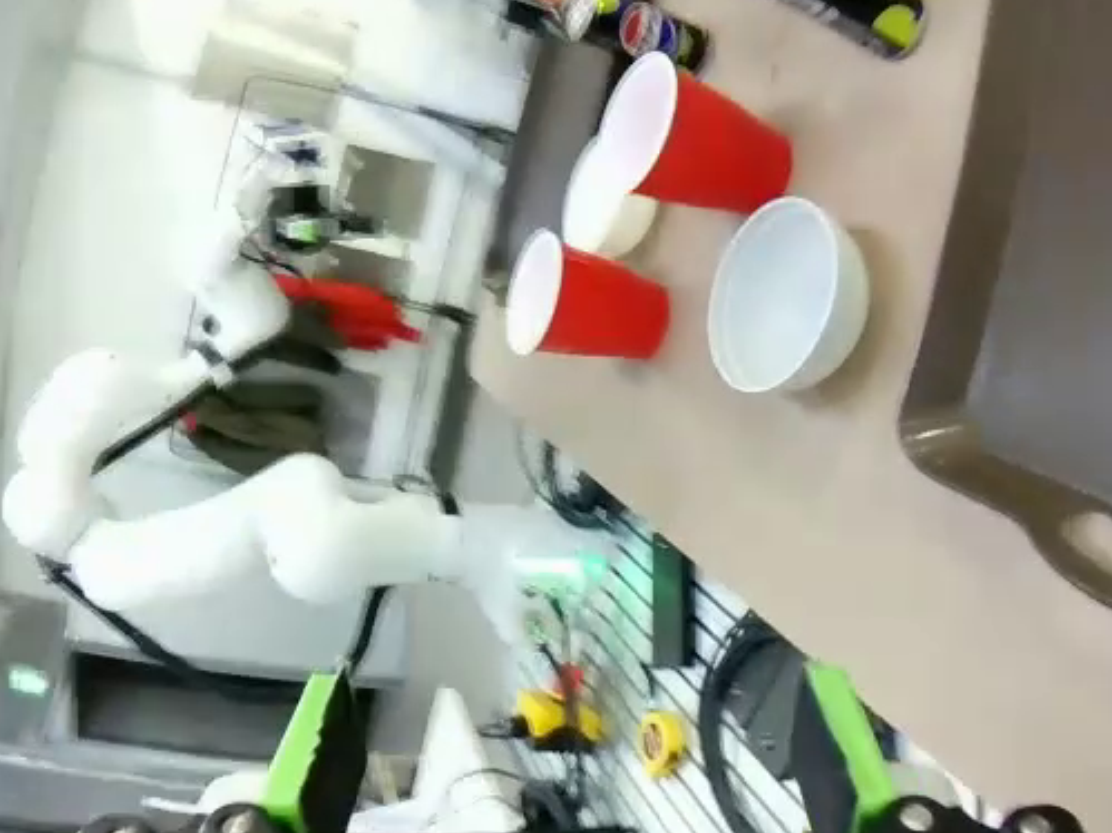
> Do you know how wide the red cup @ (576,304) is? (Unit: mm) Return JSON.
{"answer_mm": 79}
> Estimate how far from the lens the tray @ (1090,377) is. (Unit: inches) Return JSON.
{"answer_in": 11.2}
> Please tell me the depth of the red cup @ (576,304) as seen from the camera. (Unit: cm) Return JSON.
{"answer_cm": 58.7}
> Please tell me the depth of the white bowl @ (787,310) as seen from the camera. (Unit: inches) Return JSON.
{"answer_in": 18.2}
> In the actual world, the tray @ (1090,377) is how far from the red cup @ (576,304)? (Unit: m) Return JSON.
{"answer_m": 0.375}
